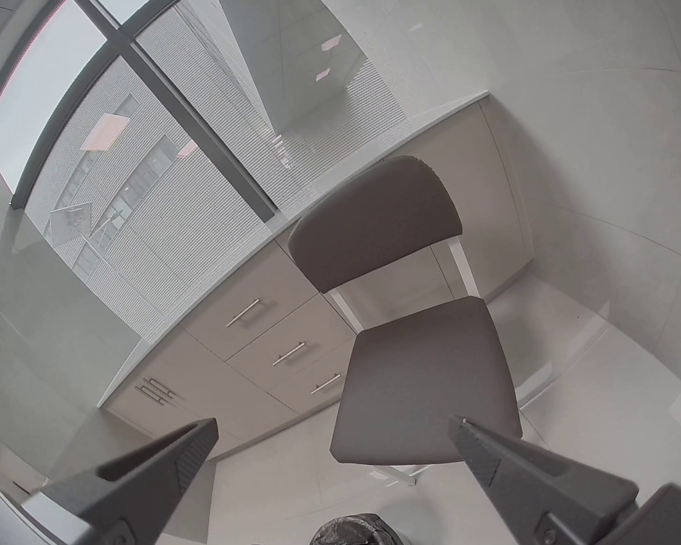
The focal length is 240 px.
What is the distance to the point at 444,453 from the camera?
31.2cm

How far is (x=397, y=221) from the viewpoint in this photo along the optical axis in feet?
1.643

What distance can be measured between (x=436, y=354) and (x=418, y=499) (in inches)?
21.38

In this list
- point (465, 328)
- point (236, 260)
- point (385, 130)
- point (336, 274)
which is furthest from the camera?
point (385, 130)

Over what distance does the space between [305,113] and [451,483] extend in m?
1.516

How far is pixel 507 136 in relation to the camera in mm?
651

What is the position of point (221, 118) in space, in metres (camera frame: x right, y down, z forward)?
(-0.507, -0.685, 0.910)

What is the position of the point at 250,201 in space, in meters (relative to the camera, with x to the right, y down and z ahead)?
(-0.392, -0.315, 1.019)

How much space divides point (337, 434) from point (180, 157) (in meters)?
1.222

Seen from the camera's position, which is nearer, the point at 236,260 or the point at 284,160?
the point at 236,260

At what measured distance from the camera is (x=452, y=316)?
540 millimetres

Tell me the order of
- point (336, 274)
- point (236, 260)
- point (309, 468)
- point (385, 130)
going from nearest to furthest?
point (336, 274) < point (236, 260) < point (309, 468) < point (385, 130)

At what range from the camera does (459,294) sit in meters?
0.879

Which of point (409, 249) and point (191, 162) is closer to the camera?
point (409, 249)

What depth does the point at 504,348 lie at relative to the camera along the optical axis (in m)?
0.802

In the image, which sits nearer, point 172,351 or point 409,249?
point 409,249

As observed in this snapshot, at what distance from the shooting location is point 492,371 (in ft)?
1.234

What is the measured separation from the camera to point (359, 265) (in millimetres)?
573

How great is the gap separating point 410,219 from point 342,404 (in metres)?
0.438

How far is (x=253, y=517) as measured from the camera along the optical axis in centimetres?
73.3

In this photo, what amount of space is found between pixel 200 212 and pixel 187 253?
22.2 cm

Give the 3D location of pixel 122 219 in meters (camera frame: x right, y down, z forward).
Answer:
(-1.098, -0.299, 0.961)

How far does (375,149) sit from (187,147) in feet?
2.649
